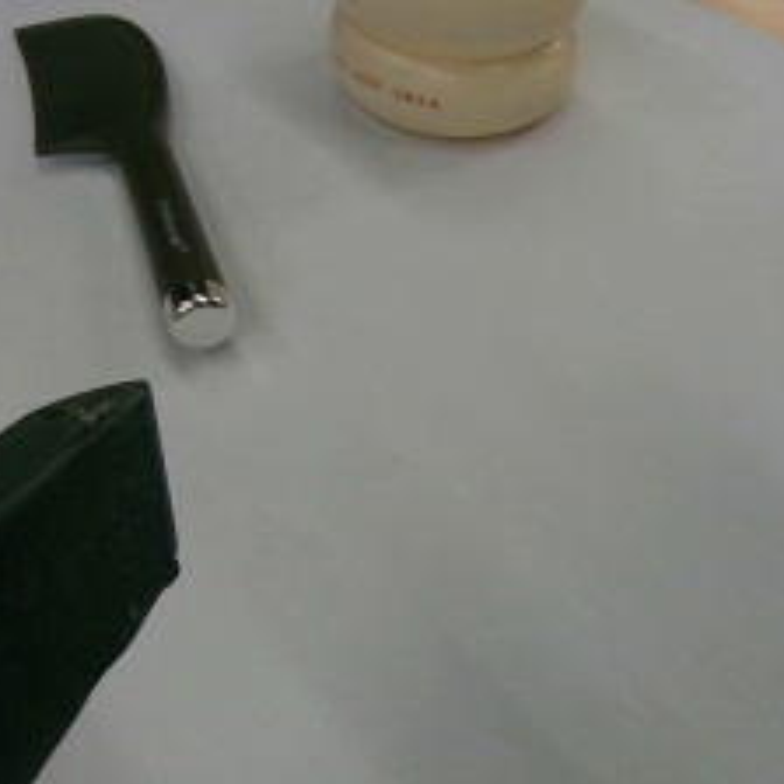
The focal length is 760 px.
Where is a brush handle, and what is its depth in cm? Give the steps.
Position in the image: (187, 274)
Edges: (148, 247), (202, 231)
Size in pixels = √((202 - 148)² + (247 - 231)²) = 56 px
Actual size ≈ 1.6 cm
Distance from the camera = focal length × actual size / size in pixels = 760 × 1.6 / 56 = 21.7 cm
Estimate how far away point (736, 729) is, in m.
0.169
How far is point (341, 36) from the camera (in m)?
0.290
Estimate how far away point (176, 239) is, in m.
0.224
